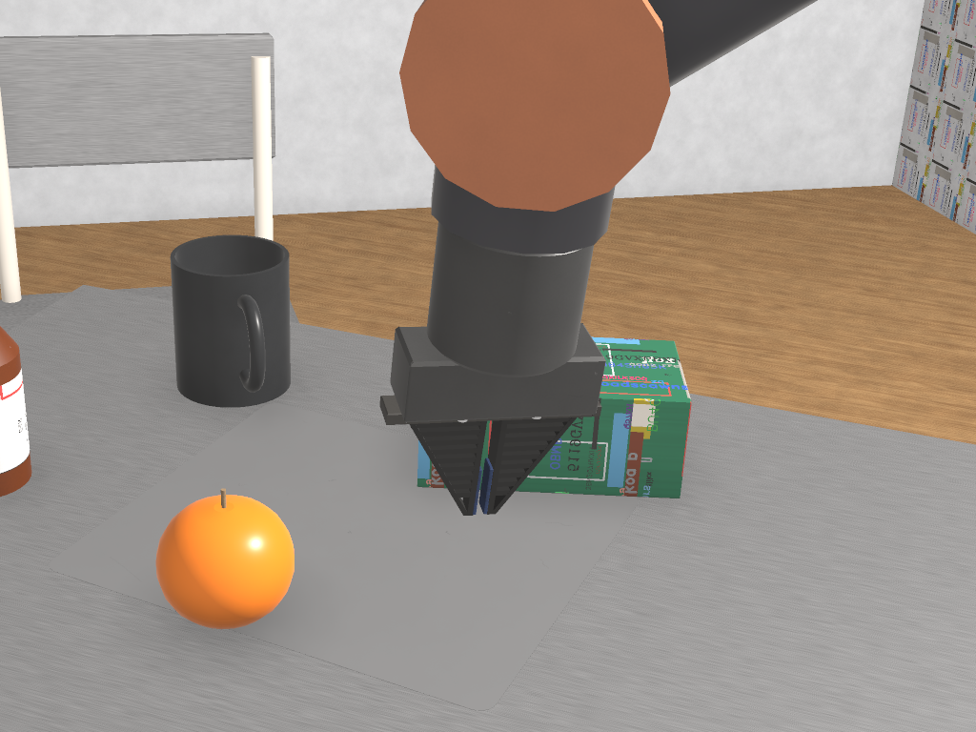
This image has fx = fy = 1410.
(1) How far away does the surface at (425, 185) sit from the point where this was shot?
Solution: 397.8 centimeters
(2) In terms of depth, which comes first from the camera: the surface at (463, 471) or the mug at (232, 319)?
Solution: the surface at (463, 471)
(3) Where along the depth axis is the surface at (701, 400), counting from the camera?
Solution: 99.3 centimeters
